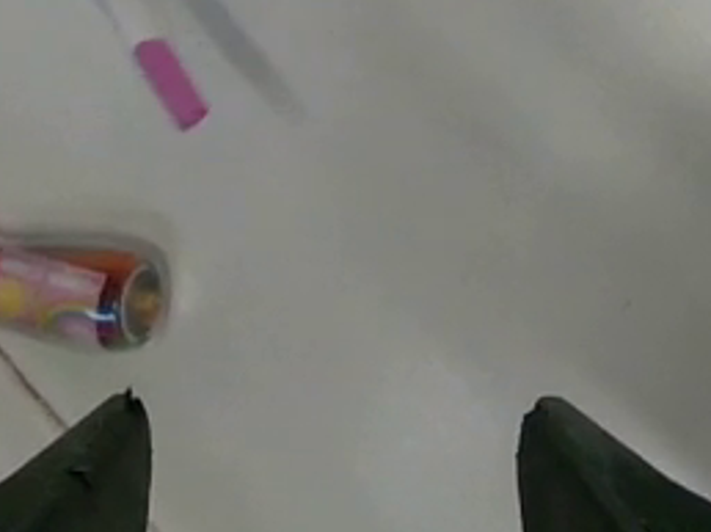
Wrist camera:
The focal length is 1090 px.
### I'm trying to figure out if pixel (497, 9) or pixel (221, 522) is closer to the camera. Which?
pixel (497, 9)

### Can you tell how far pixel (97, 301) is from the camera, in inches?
17.9 in

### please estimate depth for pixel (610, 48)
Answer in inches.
16.4 in

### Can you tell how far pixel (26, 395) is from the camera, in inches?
20.5 in

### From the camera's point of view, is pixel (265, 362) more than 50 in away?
no

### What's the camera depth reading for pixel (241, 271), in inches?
18.9 in

